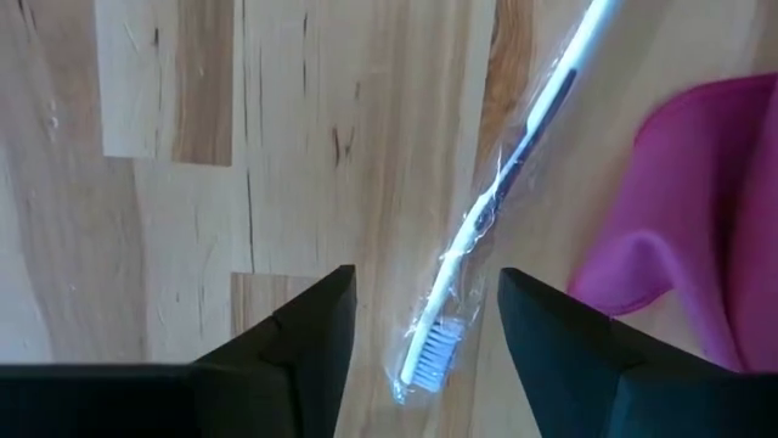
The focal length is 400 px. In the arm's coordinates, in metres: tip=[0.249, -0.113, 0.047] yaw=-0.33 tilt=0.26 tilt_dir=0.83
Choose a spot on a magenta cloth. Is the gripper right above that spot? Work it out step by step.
Magenta cloth: pixel (687, 241)
Where the gripper would land: (407, 261)
Offset right in the picture ≈ 0.088 m
Offset up in the picture ≈ 0.010 m
Picture right, in the arm's axes = (cos(yaw), sin(yaw)) = (cos(-0.33), sin(-0.33)) = (0.946, -0.324)
Picture up, in the arm's axes = (-sin(yaw), cos(yaw)) = (0.324, 0.946)
Move = offset right × picture right + offset up × picture up = 0.088 × (0.946, -0.324) + 0.010 × (0.324, 0.946) = (0.086, -0.019) m
Goal = tip + move = (0.249, -0.113) + (0.086, -0.019) = (0.335, -0.132) m
Length of the move = √(0.086² + (-0.019)²) = 0.088 m
Lined up (within 0.02 m)? 0.088 ≥ 0.02, so no
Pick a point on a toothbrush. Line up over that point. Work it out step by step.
Toothbrush: pixel (439, 332)
Where the gripper would land: (407, 261)
Offset right in the picture ≈ 0.013 m
Offset up in the picture ≈ -0.029 m
Picture right, in the arm's axes = (cos(yaw), sin(yaw)) = (cos(-0.33), sin(-0.33)) = (0.946, -0.324)
Picture up, in the arm's axes = (-sin(yaw), cos(yaw)) = (0.324, 0.946)
Move = offset right × picture right + offset up × picture up = 0.013 × (0.946, -0.324) + (-0.029) × (0.324, 0.946) = (0.003, -0.032) m
Goal = tip + move = (0.249, -0.113) + (0.003, -0.032) = (0.252, -0.145) m
Length of the move = √(0.003² + (-0.032)²) = 0.032 m
Lined up before moving (within 0.02 m)? 0.032 ≥ 0.02, so no
